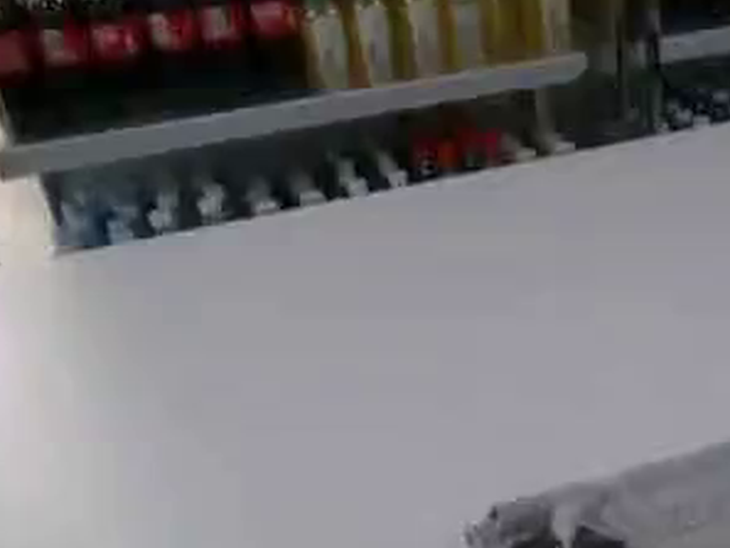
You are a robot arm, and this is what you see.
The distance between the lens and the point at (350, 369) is 35 centimetres.
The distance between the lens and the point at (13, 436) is 35 centimetres.
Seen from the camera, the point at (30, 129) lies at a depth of 126 centimetres.
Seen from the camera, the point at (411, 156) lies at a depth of 142 centimetres.
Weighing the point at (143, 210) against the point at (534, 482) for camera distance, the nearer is the point at (534, 482).
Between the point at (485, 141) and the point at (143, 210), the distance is 57 centimetres.
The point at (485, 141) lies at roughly 136 centimetres from the camera.
